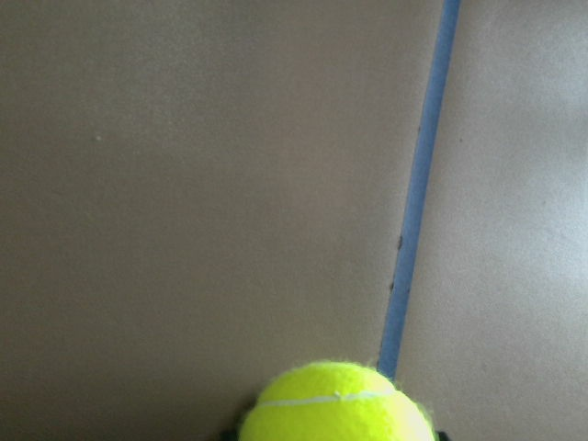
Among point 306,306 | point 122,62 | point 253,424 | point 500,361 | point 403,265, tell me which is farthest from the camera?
point 500,361

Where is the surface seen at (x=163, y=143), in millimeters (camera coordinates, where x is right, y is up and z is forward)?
(-49, 28, 158)

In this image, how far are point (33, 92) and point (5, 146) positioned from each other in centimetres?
2.0

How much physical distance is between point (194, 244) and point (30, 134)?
6.6 cm

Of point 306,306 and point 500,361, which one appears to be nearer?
point 306,306

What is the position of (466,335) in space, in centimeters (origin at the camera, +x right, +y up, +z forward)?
(8.5, -5.8, 21.1)

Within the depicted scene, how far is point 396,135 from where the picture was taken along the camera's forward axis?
0.662ft

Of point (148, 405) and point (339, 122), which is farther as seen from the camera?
point (339, 122)

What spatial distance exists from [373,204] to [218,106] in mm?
81

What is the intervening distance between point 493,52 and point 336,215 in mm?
135

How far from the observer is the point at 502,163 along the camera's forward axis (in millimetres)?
228

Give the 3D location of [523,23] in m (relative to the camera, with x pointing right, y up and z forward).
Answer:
(0.131, 0.112, 0.242)

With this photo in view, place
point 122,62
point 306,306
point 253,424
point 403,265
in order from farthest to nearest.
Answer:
point 403,265
point 306,306
point 122,62
point 253,424

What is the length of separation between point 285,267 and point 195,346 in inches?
1.81

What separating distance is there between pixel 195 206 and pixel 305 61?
80mm

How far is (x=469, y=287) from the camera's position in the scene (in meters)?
0.214

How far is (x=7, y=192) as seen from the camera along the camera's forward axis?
138 mm

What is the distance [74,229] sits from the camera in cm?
14.5

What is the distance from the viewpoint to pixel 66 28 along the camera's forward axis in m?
0.147

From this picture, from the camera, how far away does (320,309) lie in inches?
7.07

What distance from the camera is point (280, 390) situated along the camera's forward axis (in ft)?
0.450

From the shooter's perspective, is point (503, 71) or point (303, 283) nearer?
point (303, 283)

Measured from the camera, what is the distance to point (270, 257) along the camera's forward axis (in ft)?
0.565
